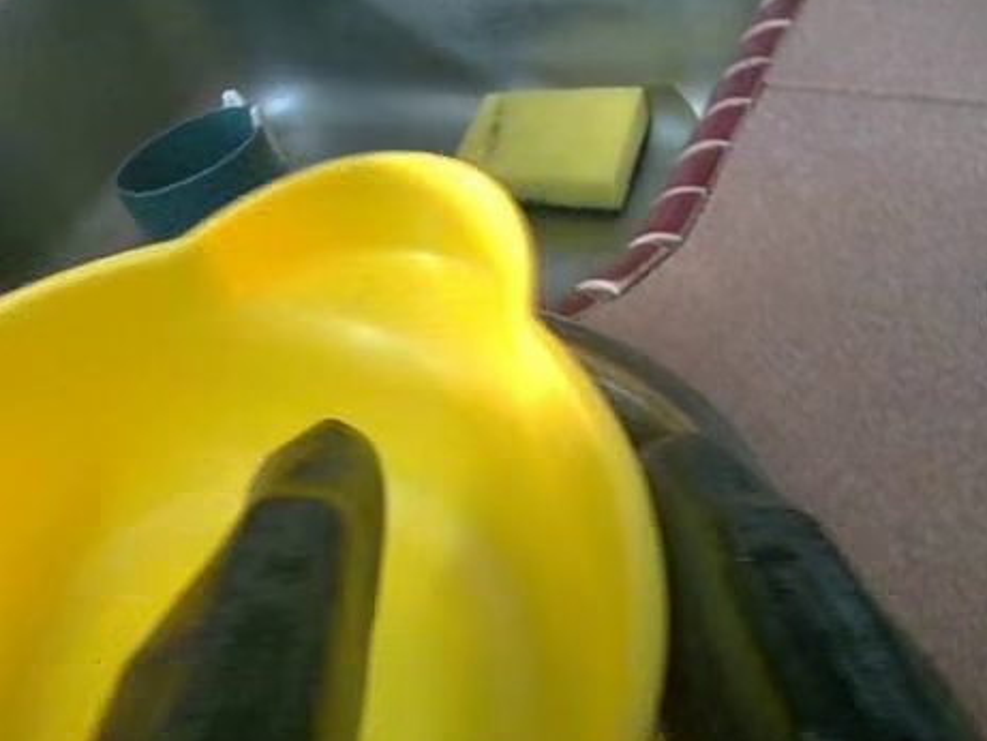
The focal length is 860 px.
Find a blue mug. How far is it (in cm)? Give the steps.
Pixel: (236, 161)
Edge pixels: (126, 209), (262, 129)
Size in pixels = sqrt((262 - 126)**2 + (209 - 129)**2) = 158 px
True size ~ 7.4 cm
Distance from the camera = focal length * true size / size in pixels = 860 * 7.4 / 158 = 40.3 cm
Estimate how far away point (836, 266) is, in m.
0.180
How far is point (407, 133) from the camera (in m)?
0.535
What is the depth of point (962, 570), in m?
0.132
